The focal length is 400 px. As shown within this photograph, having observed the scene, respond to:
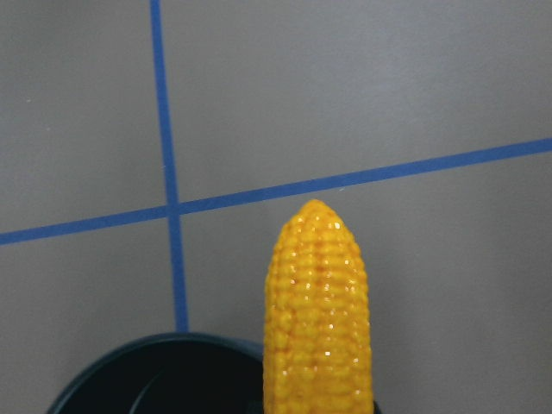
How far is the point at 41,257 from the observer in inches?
13.02

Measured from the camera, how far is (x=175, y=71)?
1.182 feet

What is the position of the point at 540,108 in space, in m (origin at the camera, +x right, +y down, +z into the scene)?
(0.204, -0.075, 0.306)

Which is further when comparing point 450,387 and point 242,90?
point 242,90

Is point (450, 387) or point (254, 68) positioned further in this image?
point (254, 68)

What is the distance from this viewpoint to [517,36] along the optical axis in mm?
324

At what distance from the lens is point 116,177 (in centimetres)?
34.0

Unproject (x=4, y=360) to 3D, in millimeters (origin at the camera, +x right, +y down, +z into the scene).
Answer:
(-214, 122, 312)

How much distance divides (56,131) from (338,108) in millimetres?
254

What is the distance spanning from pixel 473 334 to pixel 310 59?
250 millimetres

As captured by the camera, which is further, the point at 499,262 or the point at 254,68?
the point at 254,68

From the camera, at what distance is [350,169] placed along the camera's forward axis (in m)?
0.314

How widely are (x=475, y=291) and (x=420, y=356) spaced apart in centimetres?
6.0

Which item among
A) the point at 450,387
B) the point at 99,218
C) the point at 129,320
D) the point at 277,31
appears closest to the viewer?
the point at 450,387

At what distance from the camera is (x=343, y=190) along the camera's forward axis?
31.0 cm

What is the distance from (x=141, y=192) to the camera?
1.093ft

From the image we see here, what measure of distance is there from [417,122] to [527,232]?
0.371 ft

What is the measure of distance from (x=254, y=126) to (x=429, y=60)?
0.507 ft

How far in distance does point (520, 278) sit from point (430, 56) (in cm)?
18.7

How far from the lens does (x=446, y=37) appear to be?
1.090ft

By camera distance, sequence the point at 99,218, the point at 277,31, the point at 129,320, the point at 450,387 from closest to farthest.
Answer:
the point at 450,387 < the point at 129,320 < the point at 99,218 < the point at 277,31

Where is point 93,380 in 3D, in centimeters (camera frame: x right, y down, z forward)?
(-11.0, 10.6, 24.0)

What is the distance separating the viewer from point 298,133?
328 millimetres
